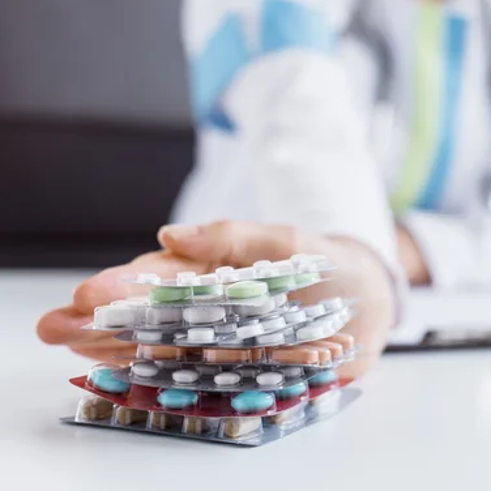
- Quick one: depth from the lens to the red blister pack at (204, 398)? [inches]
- I'd estimate 18.5 inches.
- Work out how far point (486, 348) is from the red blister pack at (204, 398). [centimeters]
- Looks like 23.5 centimeters.
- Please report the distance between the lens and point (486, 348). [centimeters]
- I'd estimate 67.4 centimeters.
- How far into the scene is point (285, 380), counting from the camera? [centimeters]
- About 46.3 centimeters from the camera.
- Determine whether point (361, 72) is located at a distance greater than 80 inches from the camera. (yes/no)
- No
